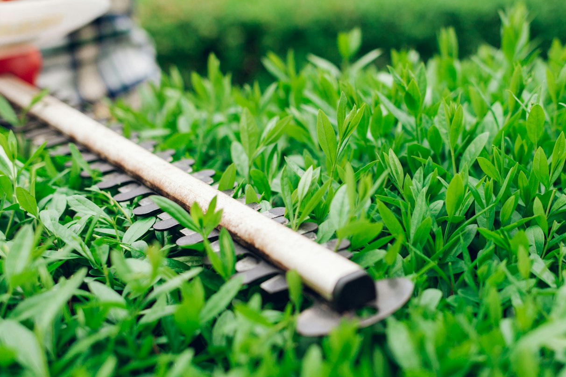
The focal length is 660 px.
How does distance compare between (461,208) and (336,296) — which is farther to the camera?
(461,208)

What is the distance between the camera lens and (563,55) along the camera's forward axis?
1.67 meters

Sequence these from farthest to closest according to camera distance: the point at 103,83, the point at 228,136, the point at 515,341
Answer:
the point at 103,83 > the point at 228,136 > the point at 515,341

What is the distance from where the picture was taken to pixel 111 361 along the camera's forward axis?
0.78 meters

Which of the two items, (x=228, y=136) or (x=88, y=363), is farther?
(x=228, y=136)

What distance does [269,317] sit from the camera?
830mm

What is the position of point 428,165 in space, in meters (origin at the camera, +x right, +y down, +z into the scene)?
(0.25, -0.04, 1.14)

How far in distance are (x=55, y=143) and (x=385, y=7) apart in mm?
4921

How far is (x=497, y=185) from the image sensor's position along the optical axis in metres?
1.08

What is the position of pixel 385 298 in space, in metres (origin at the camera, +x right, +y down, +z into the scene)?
(0.13, 0.14, 0.83)

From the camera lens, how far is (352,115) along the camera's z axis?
111cm

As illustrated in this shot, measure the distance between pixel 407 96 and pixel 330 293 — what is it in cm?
60

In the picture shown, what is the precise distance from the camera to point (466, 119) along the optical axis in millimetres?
1288

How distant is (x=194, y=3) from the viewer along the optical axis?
5798 mm

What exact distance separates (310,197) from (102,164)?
0.51 m

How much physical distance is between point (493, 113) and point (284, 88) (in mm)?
560

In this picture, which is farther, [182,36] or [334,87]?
[182,36]

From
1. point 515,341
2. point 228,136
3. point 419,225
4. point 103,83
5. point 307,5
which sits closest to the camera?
point 515,341

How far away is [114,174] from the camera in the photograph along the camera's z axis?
1314mm

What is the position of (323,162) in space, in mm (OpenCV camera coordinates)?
(80, -51, 1273)

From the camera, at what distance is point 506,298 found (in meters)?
0.89

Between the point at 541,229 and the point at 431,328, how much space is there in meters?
0.32

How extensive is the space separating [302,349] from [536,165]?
498mm
